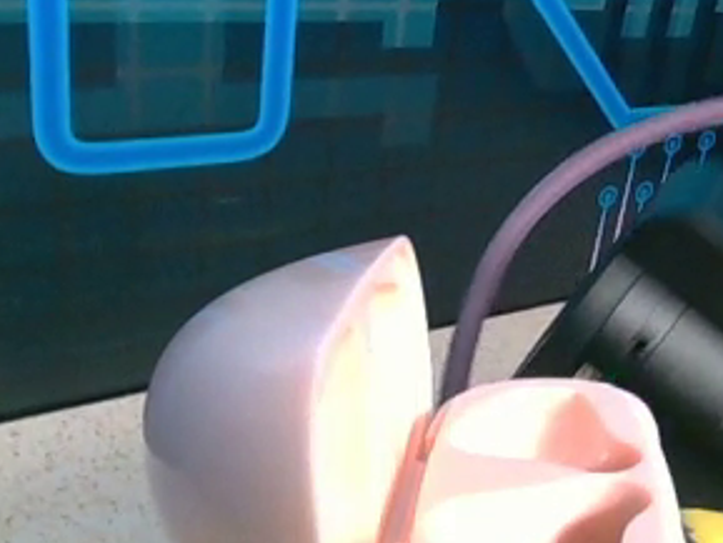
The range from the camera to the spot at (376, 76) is 578 mm.
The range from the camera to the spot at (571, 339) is 194 mm.
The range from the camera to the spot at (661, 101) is 691 mm.
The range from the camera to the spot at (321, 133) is 581 mm.
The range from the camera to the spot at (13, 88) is 496 mm.
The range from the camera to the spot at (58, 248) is 546 mm.
